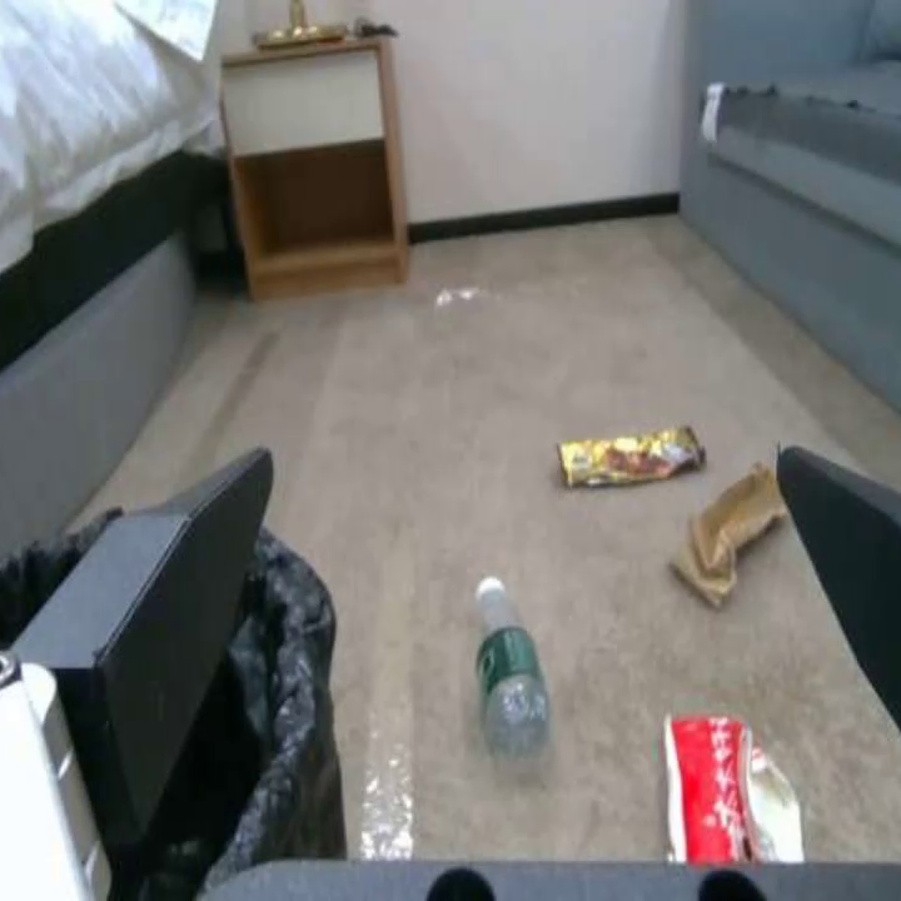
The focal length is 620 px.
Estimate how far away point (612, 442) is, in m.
0.89
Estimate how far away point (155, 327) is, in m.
1.20
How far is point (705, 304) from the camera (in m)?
1.32
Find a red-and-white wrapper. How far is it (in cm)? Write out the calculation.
Pixel: (731, 805)
Edges: (668, 790), (791, 788)
Span in the image = sqrt((791 - 668)**2 + (790 - 788)**2) = 123 px
Physical span ~ 9.6 cm
Depth = focal length * physical span / span in the image = 620 * 9.6 / 123 = 48.4 cm
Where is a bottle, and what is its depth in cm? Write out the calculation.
Pixel: (506, 667)
Edges: (499, 581), (522, 756)
Span in the image = sqrt((522 - 499)**2 + (756 - 581)**2) = 177 px
Physical span ~ 16.4 cm
Depth = focal length * physical span / span in the image = 620 * 16.4 / 177 = 57.4 cm
